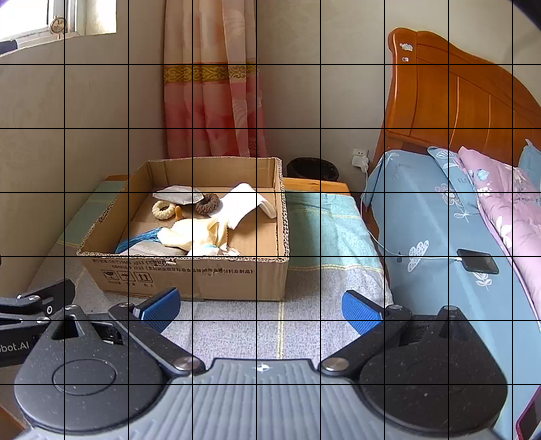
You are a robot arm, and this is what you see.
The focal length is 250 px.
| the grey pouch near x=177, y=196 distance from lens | 0.402 m |
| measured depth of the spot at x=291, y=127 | 1.201 m |
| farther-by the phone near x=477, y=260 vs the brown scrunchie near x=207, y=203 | 0.087 m |
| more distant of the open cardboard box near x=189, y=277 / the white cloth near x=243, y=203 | The white cloth |
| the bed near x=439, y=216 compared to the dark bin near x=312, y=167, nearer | The bed |
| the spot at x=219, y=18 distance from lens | 0.591 m |
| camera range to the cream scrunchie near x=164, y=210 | 0.409 m |
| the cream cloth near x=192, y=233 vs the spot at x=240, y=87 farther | The spot at x=240, y=87 |
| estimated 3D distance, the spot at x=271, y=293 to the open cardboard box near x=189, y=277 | 0.096 m |
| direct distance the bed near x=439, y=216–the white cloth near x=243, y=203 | 0.658 m |
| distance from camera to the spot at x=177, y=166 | 0.445 m |
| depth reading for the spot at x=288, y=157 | 1.308 m |
